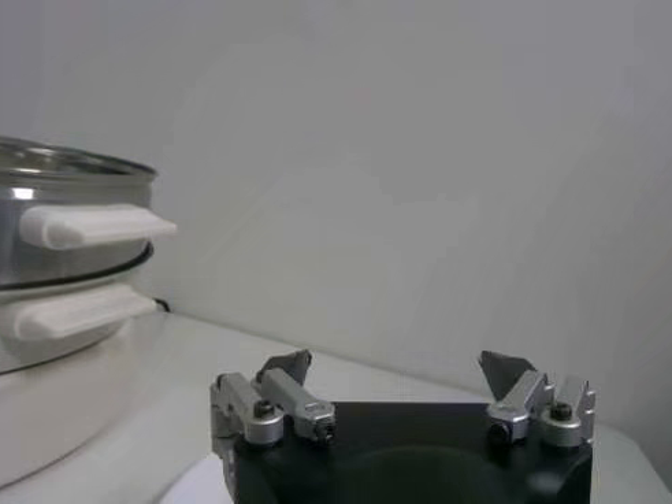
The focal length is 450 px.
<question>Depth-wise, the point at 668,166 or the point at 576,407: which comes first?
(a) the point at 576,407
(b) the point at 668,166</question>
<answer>a</answer>
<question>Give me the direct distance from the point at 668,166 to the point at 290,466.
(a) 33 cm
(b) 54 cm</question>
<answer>b</answer>
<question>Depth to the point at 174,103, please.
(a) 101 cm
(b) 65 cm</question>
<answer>b</answer>
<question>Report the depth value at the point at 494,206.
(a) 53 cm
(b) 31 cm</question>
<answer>a</answer>
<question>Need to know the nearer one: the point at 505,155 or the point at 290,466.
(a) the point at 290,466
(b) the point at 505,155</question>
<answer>a</answer>
